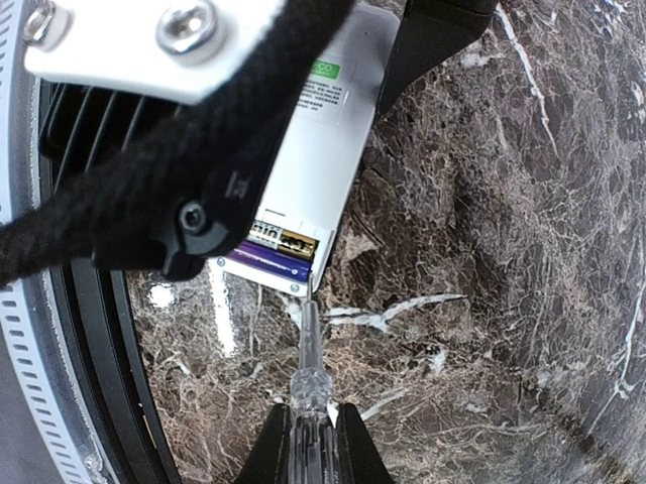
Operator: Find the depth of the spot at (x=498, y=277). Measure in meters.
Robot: about 0.167 m
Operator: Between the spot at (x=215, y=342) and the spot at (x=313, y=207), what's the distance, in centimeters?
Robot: about 9.1 cm
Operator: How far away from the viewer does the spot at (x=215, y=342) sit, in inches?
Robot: about 6.9 in
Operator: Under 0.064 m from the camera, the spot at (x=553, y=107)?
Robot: no
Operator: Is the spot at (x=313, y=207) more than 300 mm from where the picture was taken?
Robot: no
